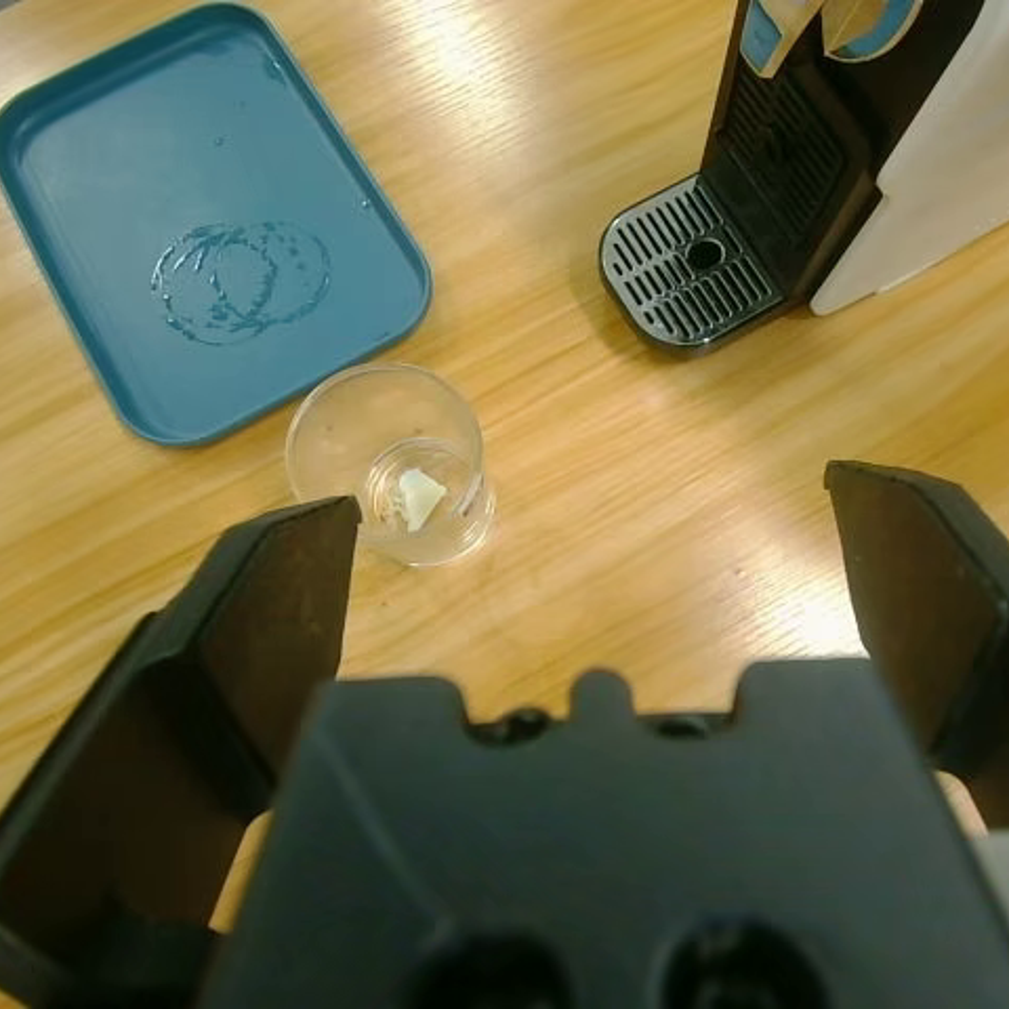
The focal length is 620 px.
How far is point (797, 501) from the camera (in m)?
0.327
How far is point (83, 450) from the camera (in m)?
0.309
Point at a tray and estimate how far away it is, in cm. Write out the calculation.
Location: (192, 221)
Edges: (56, 300), (348, 141)
Size in pixels = √((348 − 56)² + (300 − 141)²) = 332 px
Real size ≈ 17.3 cm
Depth = focal length × real size / size in pixels = 620 × 17.3 / 332 = 32.3 cm
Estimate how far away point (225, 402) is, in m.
0.318
